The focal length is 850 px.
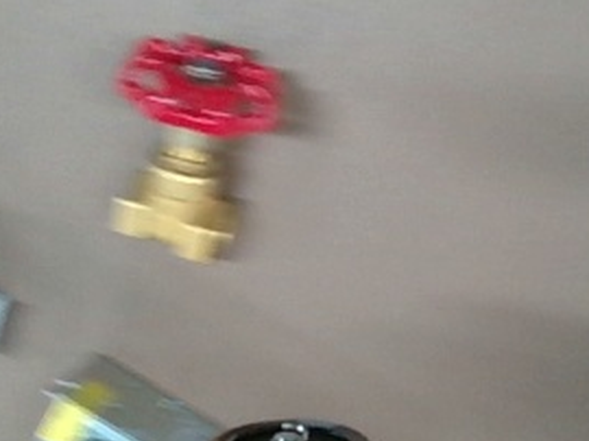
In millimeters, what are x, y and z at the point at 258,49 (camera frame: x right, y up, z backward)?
(-12, 60, -298)

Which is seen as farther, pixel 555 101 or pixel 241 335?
pixel 241 335

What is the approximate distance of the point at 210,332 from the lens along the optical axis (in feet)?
1.074

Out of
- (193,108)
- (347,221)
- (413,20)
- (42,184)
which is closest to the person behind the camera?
(193,108)

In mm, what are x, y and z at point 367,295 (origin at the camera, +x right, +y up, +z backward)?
(27, -28, -310)

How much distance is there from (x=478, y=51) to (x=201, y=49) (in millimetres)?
92

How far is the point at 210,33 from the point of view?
0.301m

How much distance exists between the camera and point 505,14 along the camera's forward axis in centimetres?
27.8

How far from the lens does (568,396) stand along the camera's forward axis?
301 millimetres

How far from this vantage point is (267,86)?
278 mm

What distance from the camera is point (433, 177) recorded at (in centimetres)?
29.5

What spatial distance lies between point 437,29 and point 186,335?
148 mm

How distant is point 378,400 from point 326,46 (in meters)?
0.132

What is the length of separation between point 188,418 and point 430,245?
11.6cm

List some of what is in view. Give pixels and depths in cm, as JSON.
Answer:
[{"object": "brass valve", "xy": [195, 142], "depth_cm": 28.6}]

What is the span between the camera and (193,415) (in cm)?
33.2

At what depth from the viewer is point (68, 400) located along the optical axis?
30.4cm
